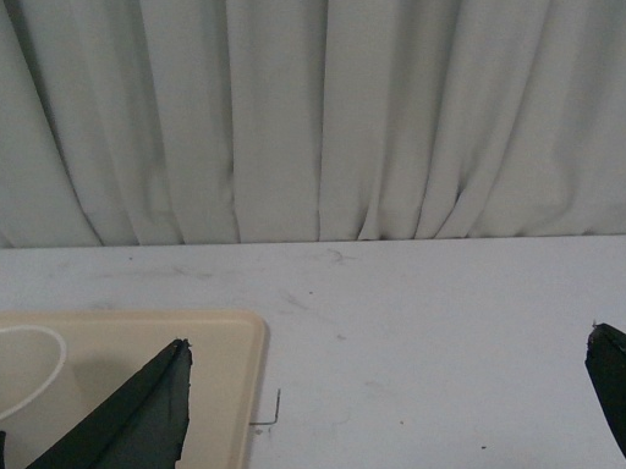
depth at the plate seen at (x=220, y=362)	18.1 inches.
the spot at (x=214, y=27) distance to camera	18.4 inches.
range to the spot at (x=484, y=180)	22.2 inches.
